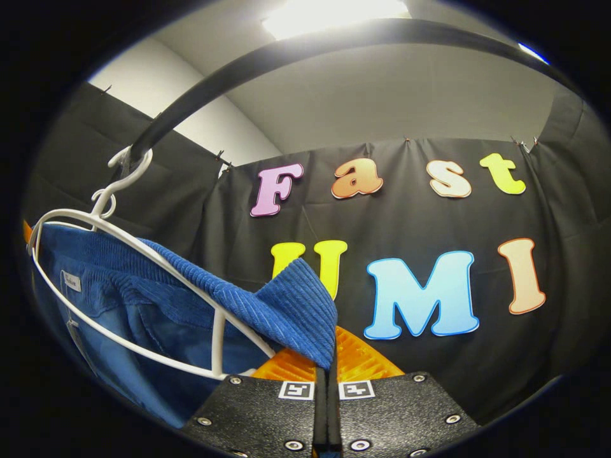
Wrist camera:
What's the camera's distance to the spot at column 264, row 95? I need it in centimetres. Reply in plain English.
The spot at column 264, row 95 lies at roughly 171.3 cm from the camera.
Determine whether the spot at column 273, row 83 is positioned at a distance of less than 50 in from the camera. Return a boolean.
false
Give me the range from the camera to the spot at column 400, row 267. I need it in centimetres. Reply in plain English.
The estimated depth of the spot at column 400, row 267 from the camera is 52.9 cm.
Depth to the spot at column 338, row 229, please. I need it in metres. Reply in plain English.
The spot at column 338, row 229 appears at a camera distance of 0.704 m.
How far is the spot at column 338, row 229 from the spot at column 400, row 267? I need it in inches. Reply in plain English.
The estimated distance from the spot at column 400, row 267 to the spot at column 338, row 229 is 10.3 in.
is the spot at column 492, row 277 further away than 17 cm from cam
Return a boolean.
true
